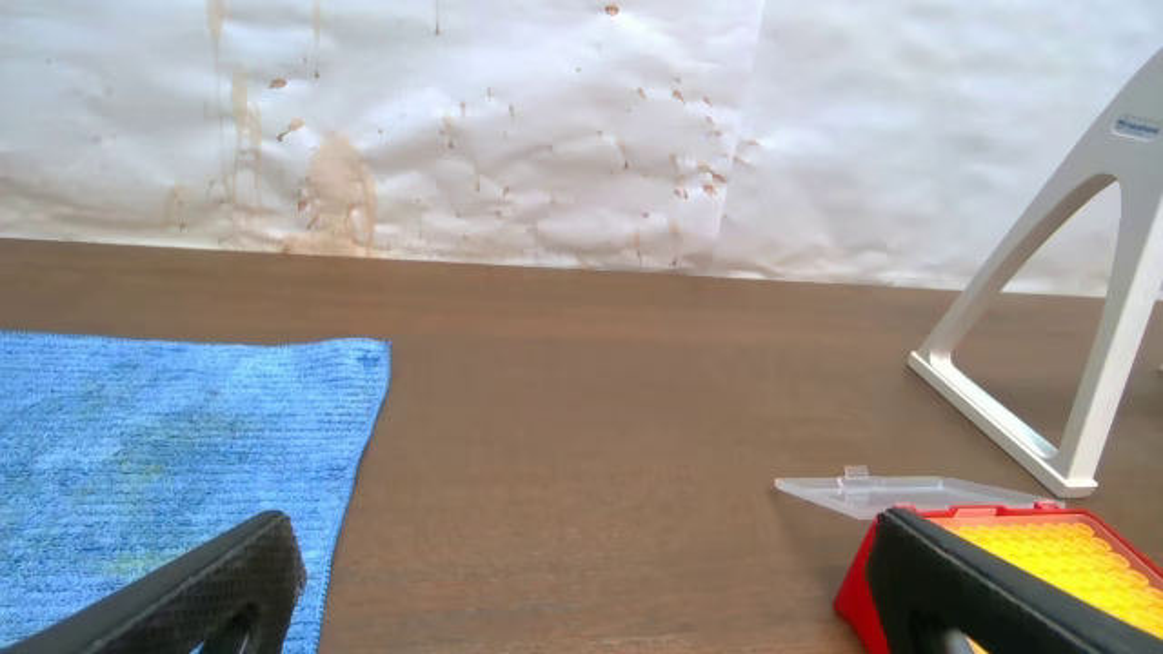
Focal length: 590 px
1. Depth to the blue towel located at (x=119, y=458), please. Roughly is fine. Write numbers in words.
thirty-two centimetres
